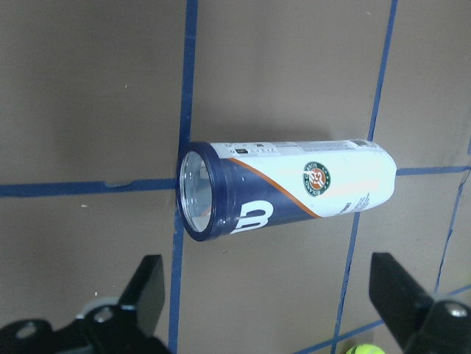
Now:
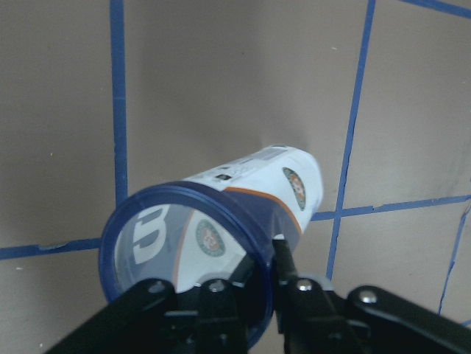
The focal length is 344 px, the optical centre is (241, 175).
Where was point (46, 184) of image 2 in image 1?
[118, 118]
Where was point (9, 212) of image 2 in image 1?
[81, 144]
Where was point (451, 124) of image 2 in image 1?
[454, 97]
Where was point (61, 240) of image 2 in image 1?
[126, 179]
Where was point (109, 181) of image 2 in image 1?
[174, 121]
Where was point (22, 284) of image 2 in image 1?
[86, 223]
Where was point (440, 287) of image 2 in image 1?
[441, 254]
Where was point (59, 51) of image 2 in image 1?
out of view
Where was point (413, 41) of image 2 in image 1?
[429, 16]
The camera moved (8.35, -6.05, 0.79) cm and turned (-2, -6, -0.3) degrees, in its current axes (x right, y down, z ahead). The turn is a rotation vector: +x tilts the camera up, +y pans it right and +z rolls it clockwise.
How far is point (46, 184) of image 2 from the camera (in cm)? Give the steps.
In image 1: (118, 118)
Lens distortion: small
Without the rotation = (118, 118) rotated by (2, 6, 0.3) degrees = (157, 107)
Disparity in x = 157 − 46 = 111 px
Pixels from centre = 157 − 241 = -84 px
Depth = (focal length × move right − pixels from centre × move ahead) / disparity = (344 × 8.35 − (-84) × 0.79) / 111 = (2872.4 − (-66.36)) / 111 = 2938.76 / 111 = 26.5 cm
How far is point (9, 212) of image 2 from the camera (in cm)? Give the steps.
In image 1: (81, 144)
Lens distortion: small
Without the rotation = (81, 144) rotated by (2, 6, 0.3) degrees = (123, 133)
Disparity in x = 123 − 9 = 114 px
Pixels from centre = 123 − 241 = -118 px
Depth = (focal length × move right − pixels from centre × move ahead) / disparity = (344 × 8.35 − (-118) × 0.79) / 114 = (2872.4 − (-93.22)) / 114 = 2965.62 / 114 = 26.0 cm
